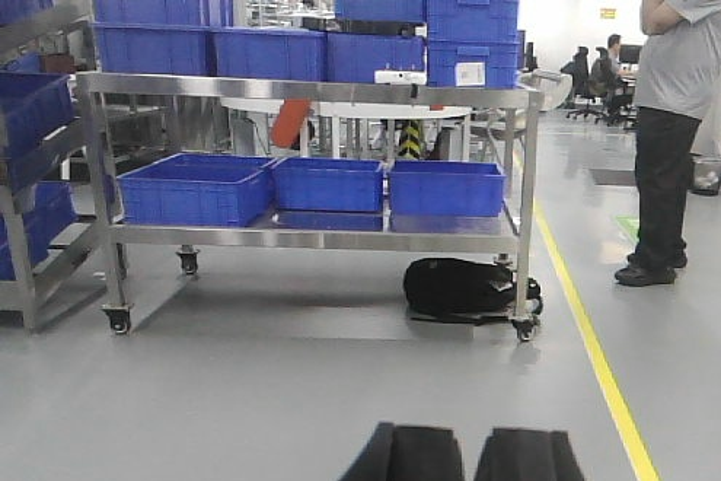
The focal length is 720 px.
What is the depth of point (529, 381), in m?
2.260
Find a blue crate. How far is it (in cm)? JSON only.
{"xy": [190, 188], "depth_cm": 239.9}
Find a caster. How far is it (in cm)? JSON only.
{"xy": [121, 321], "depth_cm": 247.6}
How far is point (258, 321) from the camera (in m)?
2.636
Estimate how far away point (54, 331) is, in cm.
248.4
